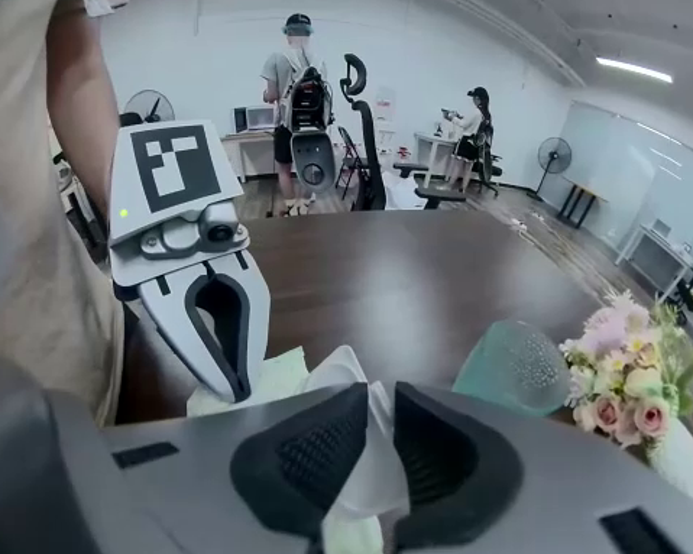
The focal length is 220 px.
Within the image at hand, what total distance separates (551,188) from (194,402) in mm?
5905

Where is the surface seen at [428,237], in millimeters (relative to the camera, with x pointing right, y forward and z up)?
(173, 434, 84)

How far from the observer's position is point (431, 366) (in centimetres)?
22.1

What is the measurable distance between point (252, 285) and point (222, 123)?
3370 mm

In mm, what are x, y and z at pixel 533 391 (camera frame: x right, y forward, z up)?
(120, 102, -77)

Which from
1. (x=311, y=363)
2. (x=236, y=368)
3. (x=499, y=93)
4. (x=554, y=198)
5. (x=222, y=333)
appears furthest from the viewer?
(x=554, y=198)

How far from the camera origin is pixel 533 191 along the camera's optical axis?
3795mm

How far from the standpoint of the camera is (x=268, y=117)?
83.97 inches

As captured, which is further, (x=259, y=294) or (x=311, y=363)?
(x=311, y=363)

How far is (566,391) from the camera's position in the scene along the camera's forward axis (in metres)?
0.097

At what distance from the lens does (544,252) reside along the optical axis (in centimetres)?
188.8

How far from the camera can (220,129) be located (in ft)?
7.904

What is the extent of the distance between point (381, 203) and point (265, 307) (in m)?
0.961

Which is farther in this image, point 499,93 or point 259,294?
point 499,93

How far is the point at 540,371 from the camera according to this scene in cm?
11.3

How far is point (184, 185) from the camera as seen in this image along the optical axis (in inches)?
4.72

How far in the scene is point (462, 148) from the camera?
2.656 m

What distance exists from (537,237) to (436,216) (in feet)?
8.975

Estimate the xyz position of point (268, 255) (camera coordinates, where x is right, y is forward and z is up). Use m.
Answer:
(-0.136, 0.373, 0.037)

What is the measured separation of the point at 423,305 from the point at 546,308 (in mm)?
235

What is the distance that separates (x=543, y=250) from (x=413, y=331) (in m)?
2.750

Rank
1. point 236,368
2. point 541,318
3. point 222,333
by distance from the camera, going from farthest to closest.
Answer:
point 541,318 → point 222,333 → point 236,368

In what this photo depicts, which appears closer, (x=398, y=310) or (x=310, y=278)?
(x=398, y=310)
